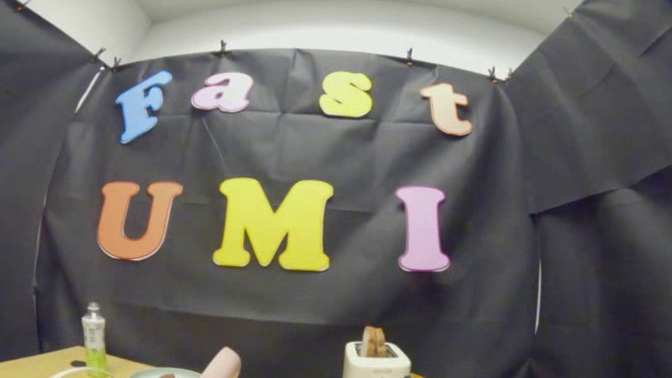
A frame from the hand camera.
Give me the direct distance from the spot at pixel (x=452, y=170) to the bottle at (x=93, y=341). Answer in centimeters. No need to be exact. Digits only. 115
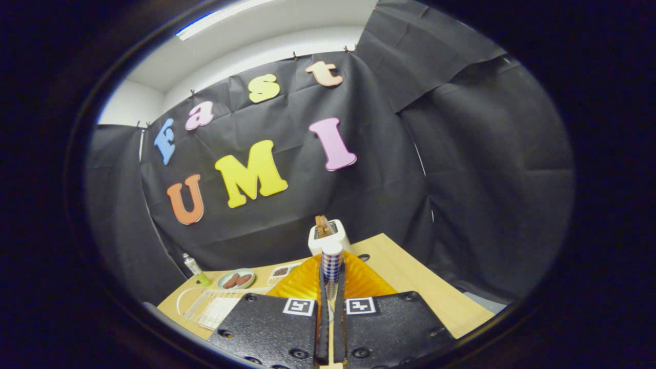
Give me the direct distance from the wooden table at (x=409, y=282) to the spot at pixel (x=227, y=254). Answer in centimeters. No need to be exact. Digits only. 89
